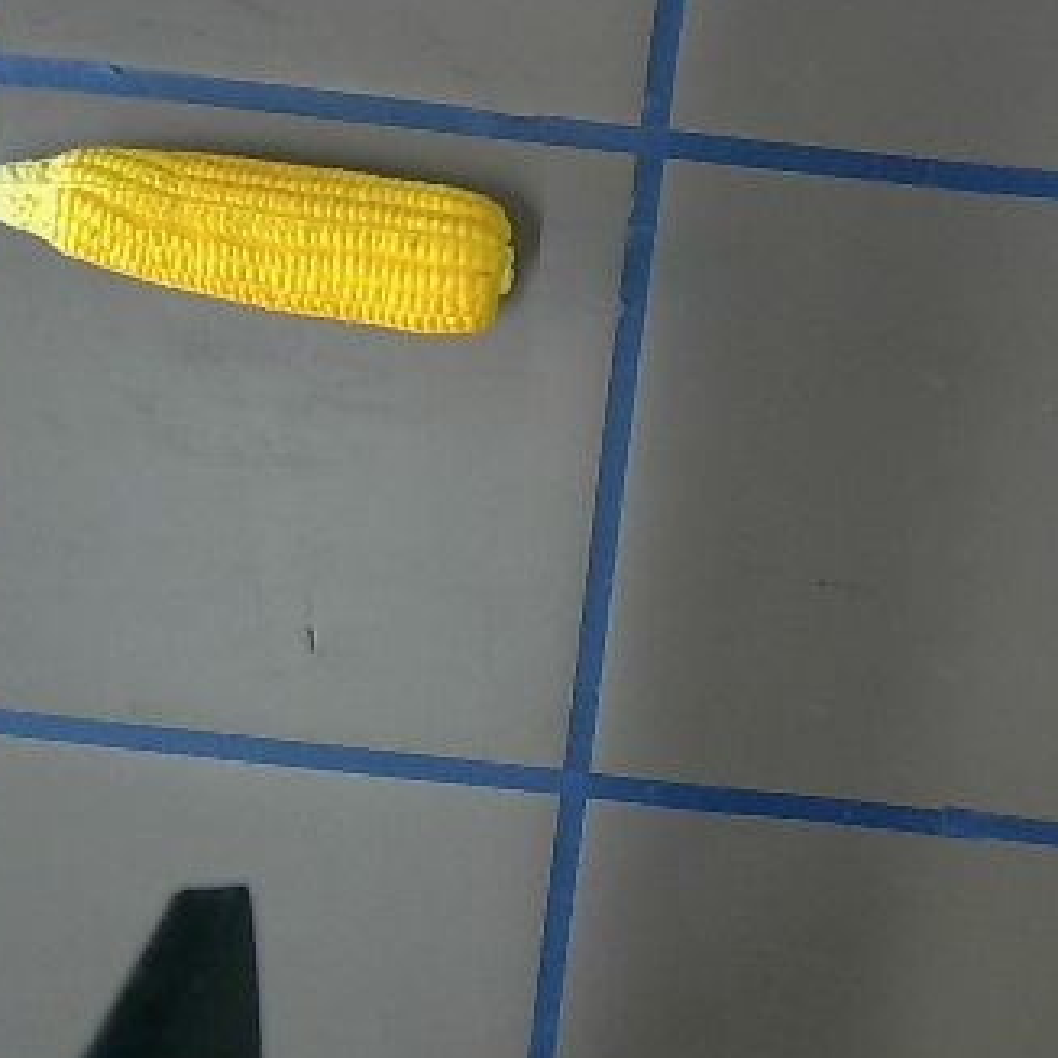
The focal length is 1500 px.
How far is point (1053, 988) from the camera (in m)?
0.566
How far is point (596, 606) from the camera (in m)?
0.549
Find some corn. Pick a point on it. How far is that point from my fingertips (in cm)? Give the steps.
Where the fingertips would meet: at (700, 915), depth ≈ 16.0 cm
Corn: at (406, 257), depth ≈ 48.4 cm
Ahead = object depth - fingertip depth = 48.4 - 16.0 = 32.4 cm
Right of the fingertips ≈ -7.1 cm
Down from the fingertips ≈ -9.5 cm
Straight-line distance = √(ahead² + right² + down²) = √(32.4² + (-7.1)² + (-9.5)²) = 34.5 cm
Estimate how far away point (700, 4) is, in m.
0.519
